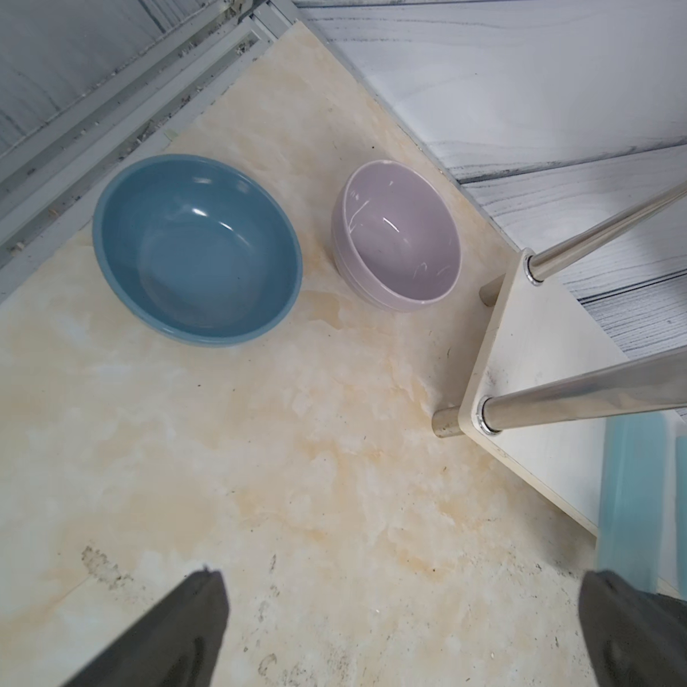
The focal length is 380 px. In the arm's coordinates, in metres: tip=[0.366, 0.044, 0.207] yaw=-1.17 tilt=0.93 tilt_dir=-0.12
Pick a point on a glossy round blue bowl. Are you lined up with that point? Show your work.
Glossy round blue bowl: pixel (197, 251)
Where the gripper would land if lowered vertically: (228, 526)
Error right in the image: about -0.042 m
Error up in the image: about 0.170 m
Image right, in the arm's axes = (cos(yaw), sin(yaw)) = (cos(-1.17), sin(-1.17)) = (0.390, -0.921)
Image up, in the arm's axes = (-sin(yaw), cos(yaw)) = (0.921, 0.390)
Move = error right * image right + error up * image up = -0.042 * (0.390, -0.921) + 0.170 * (0.921, 0.390) = (0.140, 0.105) m
New position = tip + move = (0.366, 0.044) + (0.140, 0.105) = (0.506, 0.149) m
Length of the move = sqrt(0.140^2 + 0.105^2) = 0.175 m
Lined up (within 0.02 m)? 0.175 >= 0.02, so no
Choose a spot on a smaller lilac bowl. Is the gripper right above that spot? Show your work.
Smaller lilac bowl: pixel (397, 238)
Where the gripper would land if lowered vertically: (228, 526)
Error right in the image: about 0.113 m
Error up in the image: about 0.225 m
Image right, in the arm's axes = (cos(yaw), sin(yaw)) = (cos(-1.17), sin(-1.17)) = (0.390, -0.921)
Image up, in the arm's axes = (-sin(yaw), cos(yaw)) = (0.921, 0.390)
Move = error right * image right + error up * image up = 0.113 * (0.390, -0.921) + 0.225 * (0.921, 0.390) = (0.251, -0.016) m
New position = tip + move = (0.366, 0.044) + (0.251, -0.016) = (0.617, 0.028) m
Length of the move = sqrt(0.251^2 + (-0.016)^2) = 0.252 m
Lined up (within 0.02 m)? 0.252 >= 0.02, so no
